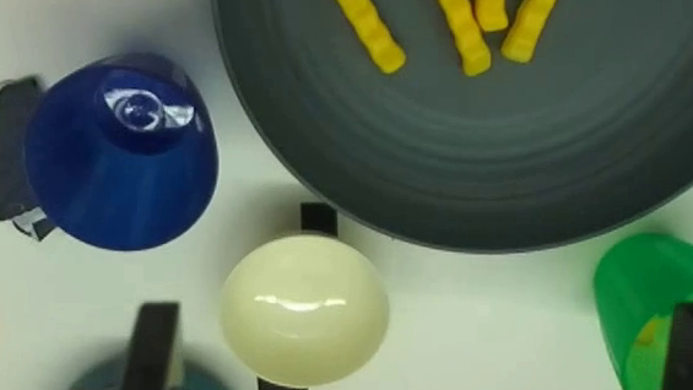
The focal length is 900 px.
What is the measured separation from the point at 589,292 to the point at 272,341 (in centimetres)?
16.2

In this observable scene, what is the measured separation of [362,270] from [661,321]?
0.419 feet

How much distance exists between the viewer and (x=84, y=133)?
0.388 meters

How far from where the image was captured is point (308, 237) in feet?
1.345

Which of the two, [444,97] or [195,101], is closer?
[195,101]

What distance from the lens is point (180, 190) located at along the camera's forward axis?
37.9 cm

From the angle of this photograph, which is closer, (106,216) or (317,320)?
(106,216)

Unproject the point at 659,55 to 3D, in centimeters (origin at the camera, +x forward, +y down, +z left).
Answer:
(41.9, -6.1, -13.7)

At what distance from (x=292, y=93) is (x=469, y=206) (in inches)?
3.84

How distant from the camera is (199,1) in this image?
1.316 ft

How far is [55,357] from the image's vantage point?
1.521 feet

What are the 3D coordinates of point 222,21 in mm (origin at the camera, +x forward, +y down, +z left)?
(371, -72, 52)

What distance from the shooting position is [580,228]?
422 mm

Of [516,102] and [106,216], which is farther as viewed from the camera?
[516,102]

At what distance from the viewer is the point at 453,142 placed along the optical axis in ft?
1.398

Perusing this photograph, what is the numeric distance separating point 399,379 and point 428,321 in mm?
38

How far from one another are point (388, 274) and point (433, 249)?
26mm

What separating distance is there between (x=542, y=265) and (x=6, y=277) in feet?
0.890

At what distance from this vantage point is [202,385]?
0.456 meters

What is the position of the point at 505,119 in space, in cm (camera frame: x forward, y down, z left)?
(42.5, -3.4, -7.2)

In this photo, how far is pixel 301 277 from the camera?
0.434m
